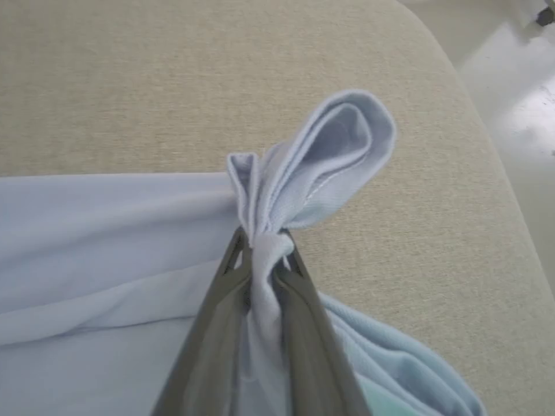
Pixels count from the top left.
Tell me the distance from the viewpoint to the spot at pixel x=447, y=235. 8.8 inches
Is the spot at pixel x=31, y=174 nearer the camera than the spot at pixel x=14, y=343, or is it the reverse? the spot at pixel x=14, y=343
Does the spot at pixel x=292, y=31 lie beyond 20 inches of the camera? no
